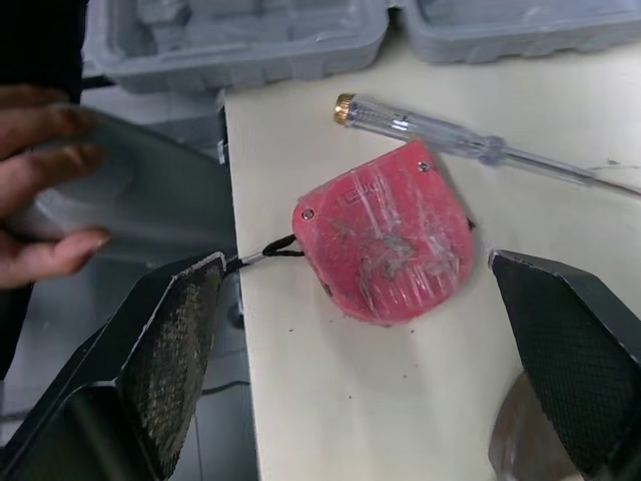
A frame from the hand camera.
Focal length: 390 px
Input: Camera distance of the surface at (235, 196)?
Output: 15.8 centimetres
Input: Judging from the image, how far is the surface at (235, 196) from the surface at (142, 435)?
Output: 11.0 centimetres
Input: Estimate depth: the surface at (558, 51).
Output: 17.0 centimetres
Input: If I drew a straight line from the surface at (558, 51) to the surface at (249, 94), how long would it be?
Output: 13.8 centimetres
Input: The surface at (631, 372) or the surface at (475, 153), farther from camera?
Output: the surface at (475, 153)
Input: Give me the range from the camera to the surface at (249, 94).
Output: 16.8 centimetres
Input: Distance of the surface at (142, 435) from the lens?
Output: 5.9 centimetres
